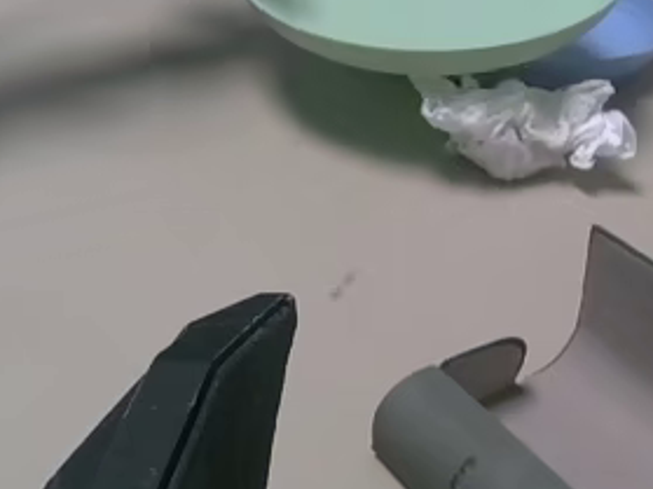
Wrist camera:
Prompt: Which is nearer to us in this shot, the spot at pixel column 637, row 24 or the spot at pixel column 473, row 97?
Response: Going with the spot at pixel column 473, row 97.

Prompt: Can you tell if the spot at pixel column 417, row 12 is more than 20 cm away from the camera?
Response: Yes

Prompt: Give me the depth of the spot at pixel column 31, row 284. Use centimeters.
Response: About 32 cm.

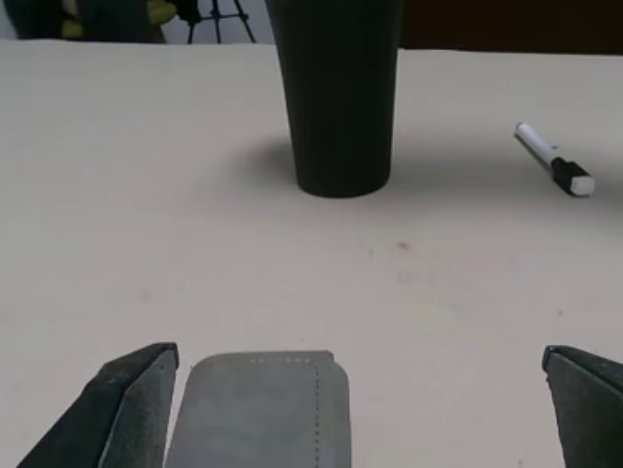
Prompt: Which is nearer to us in this shot, the spot at pixel column 479, row 14 or the spot at pixel column 221, row 151?
Response: Going with the spot at pixel column 221, row 151.

Prompt: Can you tell if the spot at pixel column 257, row 123 is more than 70 cm away from the camera?
Response: No

Prompt: Give me the depth of the spot at pixel column 343, row 83. Use centimeters.
Response: About 36 cm.

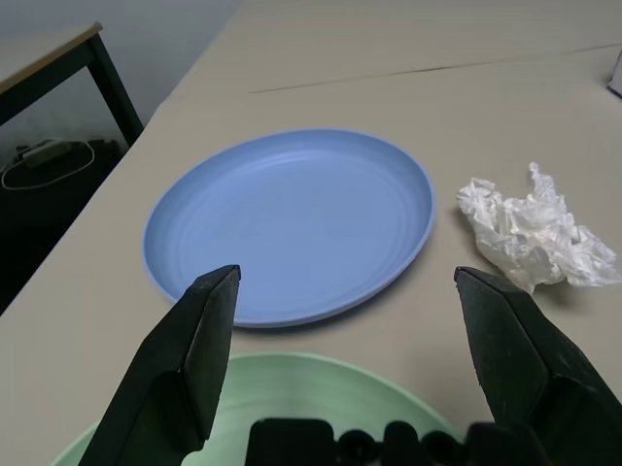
Prompt: Which is nearer to us in this shot, the spot at pixel column 352, row 160 or the spot at pixel column 178, row 64?
Response: Going with the spot at pixel column 352, row 160.

Prompt: Can you tell if the spot at pixel column 392, row 117 is more than 70 cm away from the camera?
Response: No

Prompt: Give me the depth of the spot at pixel column 11, row 268. Use centimeters.
Response: About 126 cm.

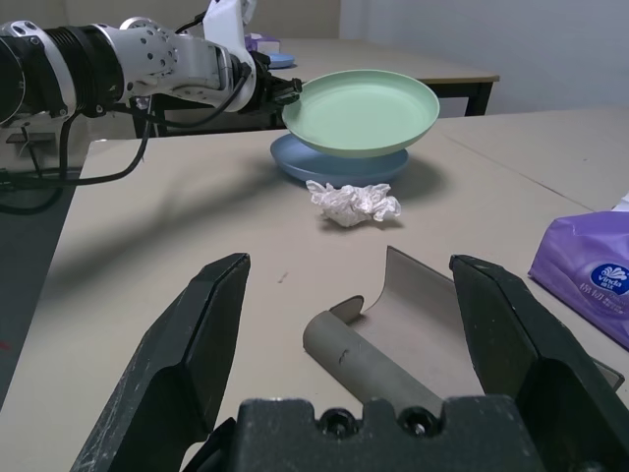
Prompt: Which is nearer to us in this shot, the spot at pixel column 147, row 80 or the spot at pixel column 556, row 442?
Response: Going with the spot at pixel column 556, row 442.

Prompt: Can you tell if the spot at pixel column 615, row 122 is more than 60 cm away from the camera?
Response: Yes

Prompt: Give me the depth of the spot at pixel column 152, row 429. Use centimeters.
Response: About 7 cm.

